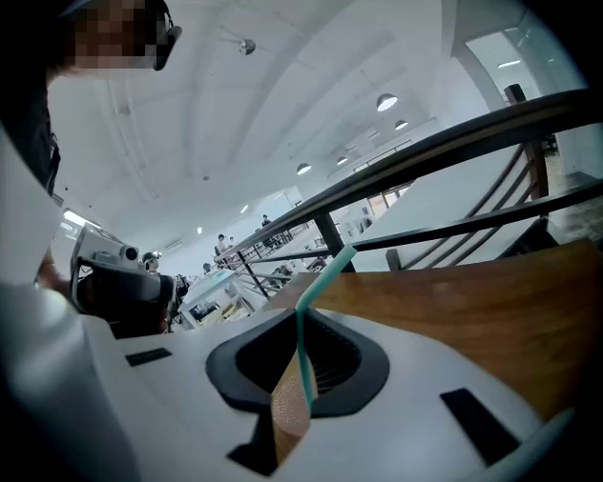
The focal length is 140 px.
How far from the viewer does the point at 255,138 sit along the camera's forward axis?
3.448 meters

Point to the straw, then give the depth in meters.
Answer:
[327,279], 0.096 meters

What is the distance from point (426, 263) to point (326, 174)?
5683mm

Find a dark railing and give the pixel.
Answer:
(473, 150)

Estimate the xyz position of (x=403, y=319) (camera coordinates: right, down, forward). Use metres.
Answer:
(0.193, 0.151, 0.221)

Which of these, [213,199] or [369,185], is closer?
[369,185]

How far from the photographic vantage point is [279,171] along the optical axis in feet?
16.480

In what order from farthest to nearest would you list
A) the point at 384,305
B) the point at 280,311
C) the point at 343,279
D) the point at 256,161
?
the point at 256,161
the point at 343,279
the point at 384,305
the point at 280,311

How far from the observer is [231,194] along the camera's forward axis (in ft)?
13.693

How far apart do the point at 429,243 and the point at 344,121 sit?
4.919m

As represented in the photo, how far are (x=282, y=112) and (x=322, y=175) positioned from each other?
11.576 ft

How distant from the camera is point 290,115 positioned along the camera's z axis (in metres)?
3.156

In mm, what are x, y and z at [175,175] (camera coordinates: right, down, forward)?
(-3330, -1708, 2835)

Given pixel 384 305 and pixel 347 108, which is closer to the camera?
pixel 384 305

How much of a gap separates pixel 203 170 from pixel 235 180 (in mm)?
1018

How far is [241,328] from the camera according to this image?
7.6cm

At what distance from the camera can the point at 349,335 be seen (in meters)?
0.069

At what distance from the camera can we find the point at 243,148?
3.588 m

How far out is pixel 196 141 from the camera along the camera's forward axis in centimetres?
238.1
